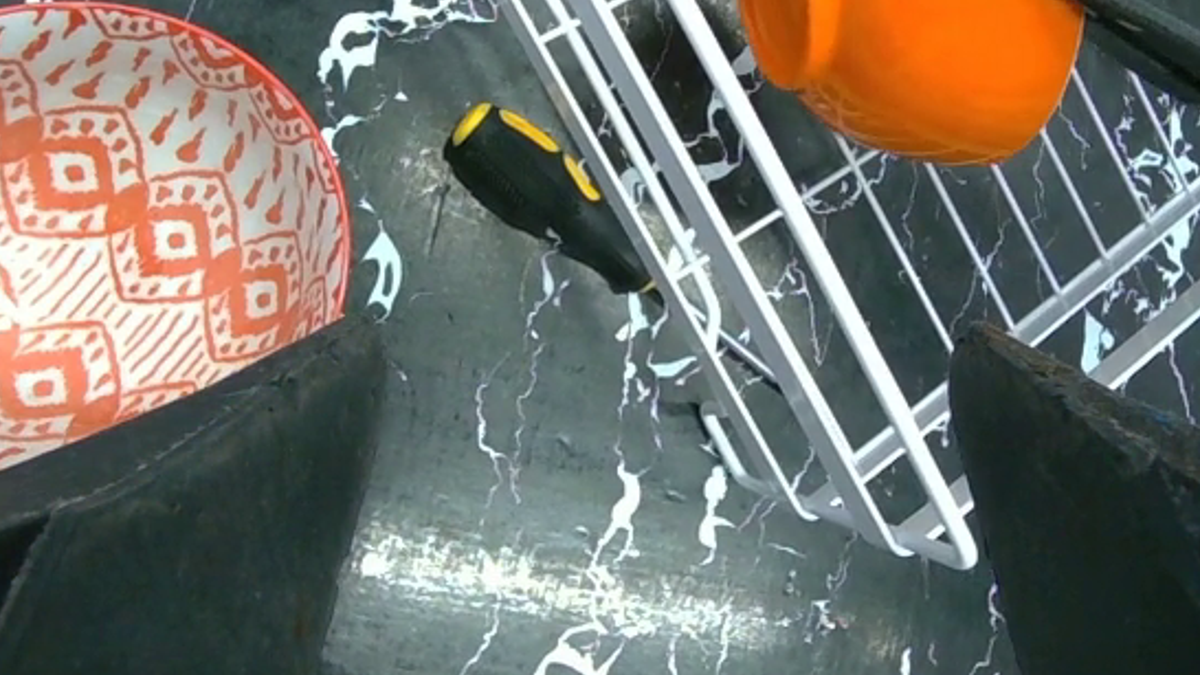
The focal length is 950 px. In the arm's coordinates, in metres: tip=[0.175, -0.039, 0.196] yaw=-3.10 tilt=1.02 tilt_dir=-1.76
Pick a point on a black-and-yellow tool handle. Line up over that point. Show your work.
Black-and-yellow tool handle: pixel (524, 176)
Where the gripper would land: (477, 334)
Error right in the picture ≈ 0.010 m
Error up in the picture ≈ 0.051 m
Picture right, in the arm's axes = (cos(yaw), sin(yaw)) = (cos(-3.10), sin(-3.10)) = (-0.999, -0.042)
Picture up, in the arm's axes = (-sin(yaw), cos(yaw)) = (0.042, -0.999)
Move = error right × picture right + error up × picture up = 0.010 × (-0.999, -0.042) + 0.051 × (0.042, -0.999) = (-0.008, -0.051) m
Goal = tip + move = (0.175, -0.039) + (-0.008, -0.051) = (0.167, -0.090) m
Length of the move = √((-0.008)² + (-0.051)²) = 0.052 m
Lined up before moving (within 0.02 m)? 0.052 ≥ 0.02, so no
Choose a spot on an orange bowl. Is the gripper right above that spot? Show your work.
Orange bowl: pixel (919, 38)
Where the gripper would land: (477, 334)
Error right in the picture ≈ 0.078 m
Error up in the picture ≈ 0.070 m
Picture right, in the arm's axes = (cos(yaw), sin(yaw)) = (cos(-3.10), sin(-3.10)) = (-0.999, -0.042)
Picture up, in the arm's axes = (-sin(yaw), cos(yaw)) = (0.042, -0.999)
Move = error right × picture right + error up × picture up = 0.078 × (-0.999, -0.042) + 0.070 × (0.042, -0.999) = (-0.075, -0.073) m
Goal = tip + move = (0.175, -0.039) + (-0.075, -0.073) = (0.100, -0.112) m
Length of the move = √((-0.075)² + (-0.073)²) = 0.105 m
Lined up (within 0.02 m)? 0.105 ≥ 0.02, so no
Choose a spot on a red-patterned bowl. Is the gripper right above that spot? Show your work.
Red-patterned bowl: pixel (58, 207)
Where the gripper would land: (477, 334)
Error right in the picture ≈ -0.118 m
Error up in the picture ≈ 0.033 m
Picture right, in the arm's axes = (cos(yaw), sin(yaw)) = (cos(-3.10), sin(-3.10)) = (-0.999, -0.042)
Picture up, in the arm's axes = (-sin(yaw), cos(yaw)) = (0.042, -0.999)
Move = error right × picture right + error up × picture up = -0.118 × (-0.999, -0.042) + 0.033 × (0.042, -0.999) = (0.119, -0.028) m
Goal = tip + move = (0.175, -0.039) + (0.119, -0.028) = (0.294, -0.067) m
Length of the move = √(0.119² + (-0.028)²) = 0.122 m
Lined up (within 0.02 m)? 0.122 ≥ 0.02, so no
